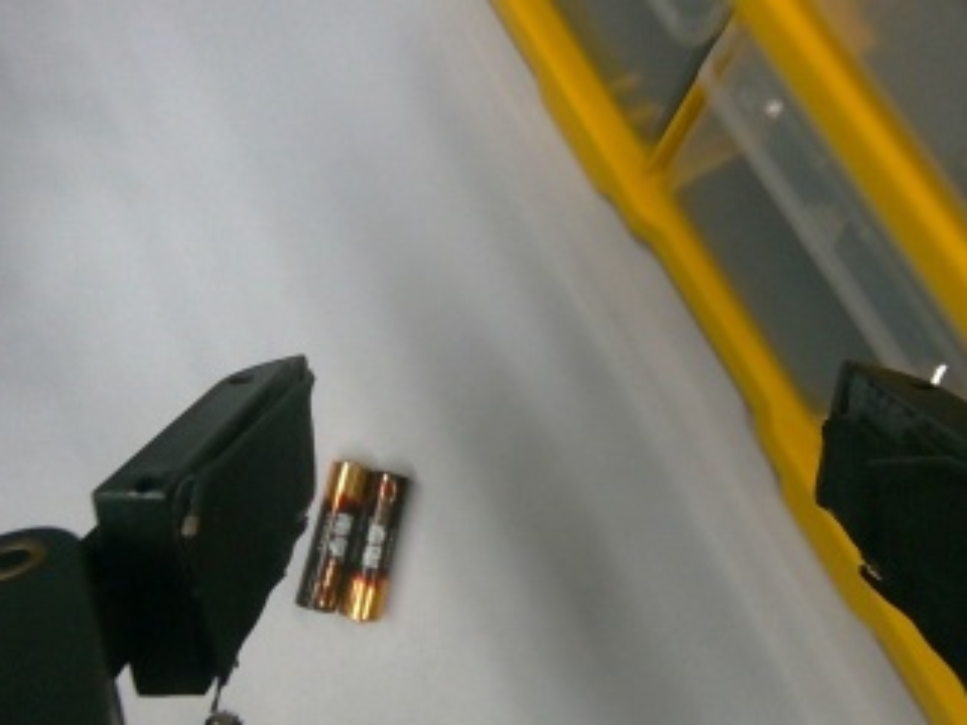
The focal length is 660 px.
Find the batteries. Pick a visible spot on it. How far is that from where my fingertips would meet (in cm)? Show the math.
Where the fingertips would meet: at (552, 400), depth ≈ 11.2 cm
Batteries: at (355, 539), depth ≈ 22.0 cm
Forward = object depth − fingertip depth = 22.0 − 11.2 = 10.8 cm
Right of the fingertips ≈ -5.8 cm
Down from the fingertips ≈ 5.3 cm
Total distance = √(forward² + right² + down²) = √(10.8² + (-5.8)² + 5.3²) = 13.4 cm
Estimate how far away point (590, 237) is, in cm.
27.1
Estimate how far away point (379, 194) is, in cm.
26.6
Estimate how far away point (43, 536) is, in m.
0.065
